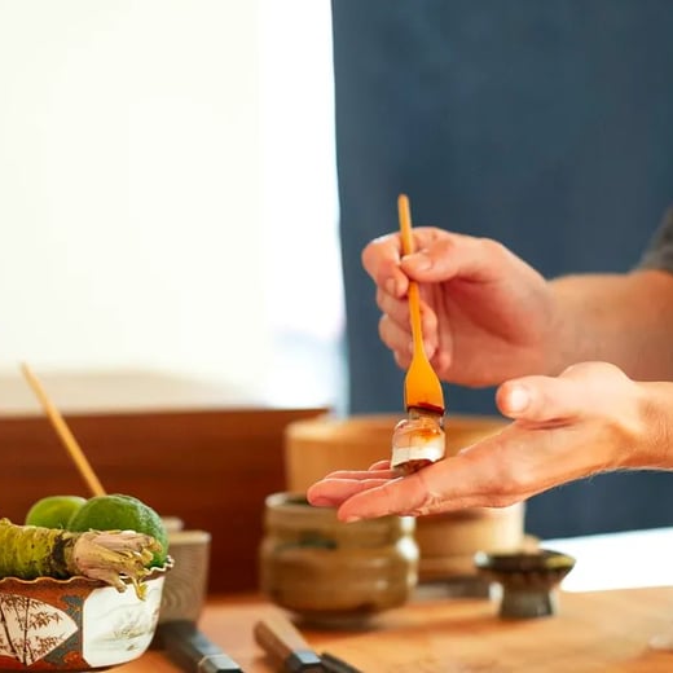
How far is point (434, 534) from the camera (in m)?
2.00
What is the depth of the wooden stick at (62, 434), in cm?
179.7
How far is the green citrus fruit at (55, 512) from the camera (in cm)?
165.0
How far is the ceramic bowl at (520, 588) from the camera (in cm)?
187.6
